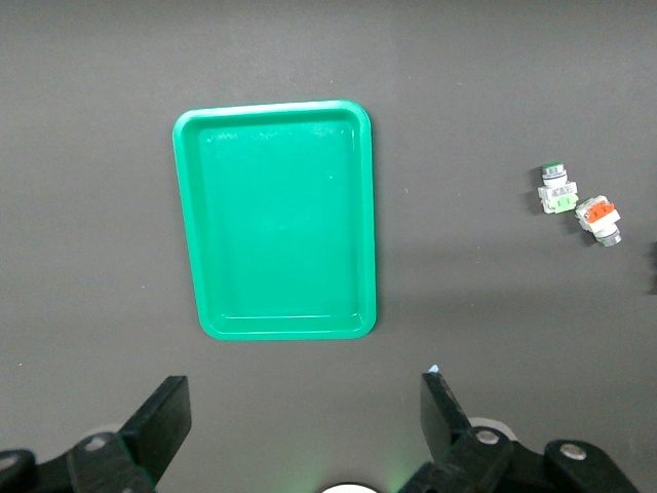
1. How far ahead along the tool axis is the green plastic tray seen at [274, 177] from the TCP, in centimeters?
About 40.8cm along the axis.
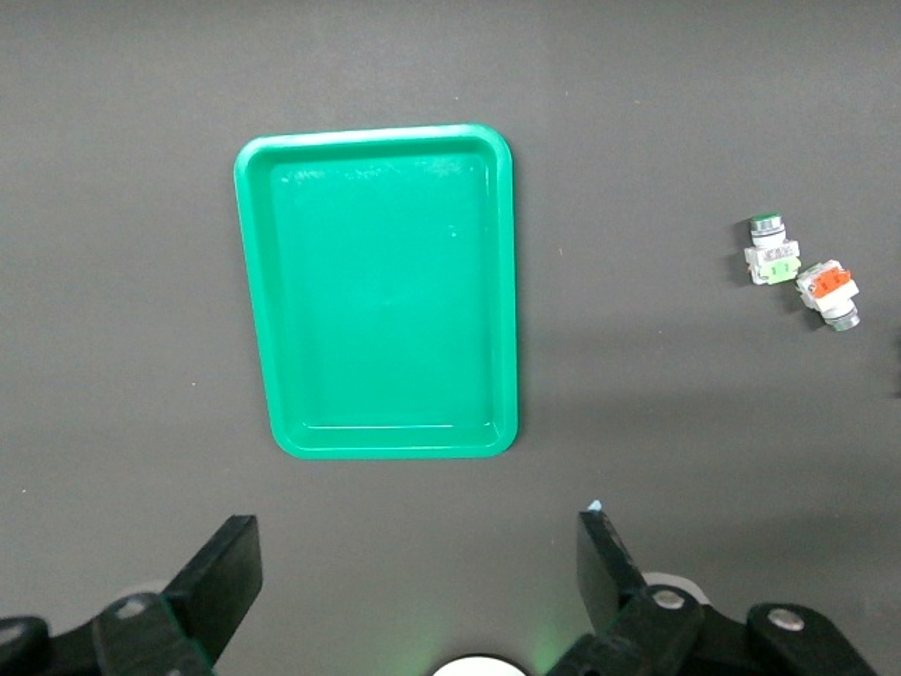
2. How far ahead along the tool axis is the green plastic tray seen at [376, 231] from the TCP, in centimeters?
About 39.8cm along the axis.
